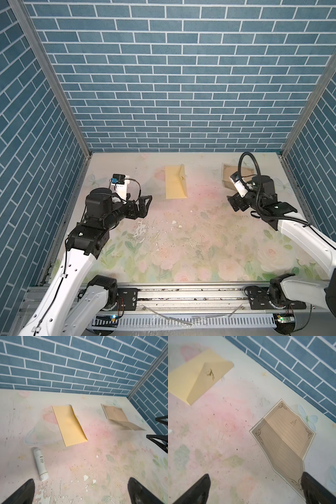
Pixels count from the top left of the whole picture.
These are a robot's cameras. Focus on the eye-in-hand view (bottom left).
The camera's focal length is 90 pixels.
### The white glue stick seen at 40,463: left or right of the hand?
Left, that's it.

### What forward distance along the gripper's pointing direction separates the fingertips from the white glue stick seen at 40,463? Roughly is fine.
6in more.

